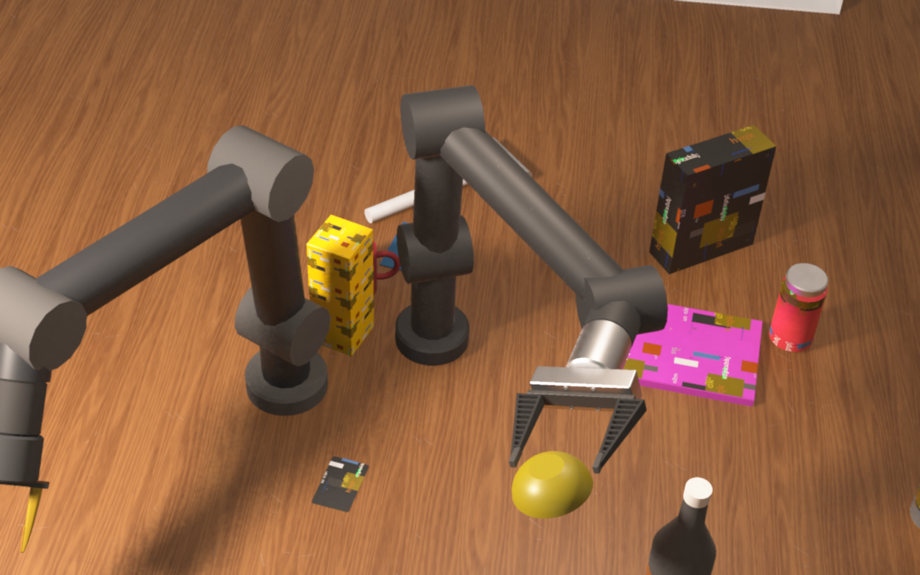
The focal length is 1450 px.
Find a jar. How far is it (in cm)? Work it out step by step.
Location: (798, 307)
Edge pixels: (786, 350), (811, 264)
Size in the image = √((811 - 786)² + (350 - 264)²) = 90 px
Physical size ≈ 14.0 cm
Distance from the camera = focal length · physical size / size in the image = 1450 · 14.0 / 90 = 225.6 cm
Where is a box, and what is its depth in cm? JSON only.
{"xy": [711, 198], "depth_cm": 224.5}
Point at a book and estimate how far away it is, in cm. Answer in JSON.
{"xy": [700, 356], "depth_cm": 217.7}
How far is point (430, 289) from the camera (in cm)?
207.9
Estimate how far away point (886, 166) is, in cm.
254.2
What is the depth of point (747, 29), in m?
2.83
